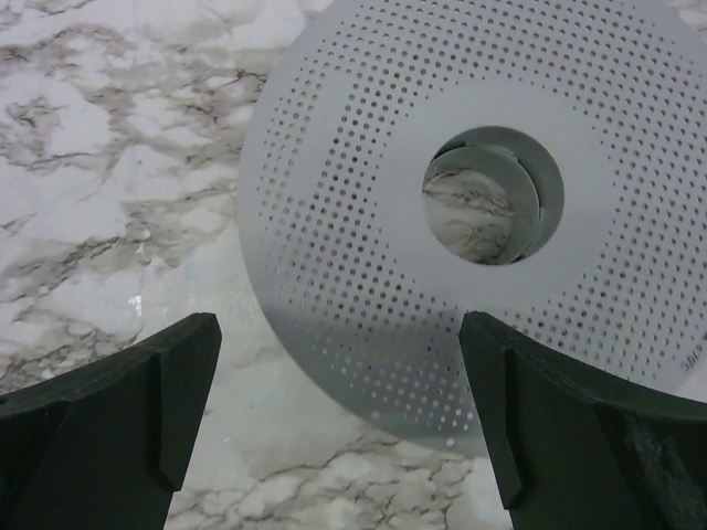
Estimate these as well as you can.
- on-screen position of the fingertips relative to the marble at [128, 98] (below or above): below
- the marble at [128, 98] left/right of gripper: left
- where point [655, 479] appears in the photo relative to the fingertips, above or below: below
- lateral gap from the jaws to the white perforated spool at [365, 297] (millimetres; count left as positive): -9
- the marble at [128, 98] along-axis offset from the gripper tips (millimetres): 150
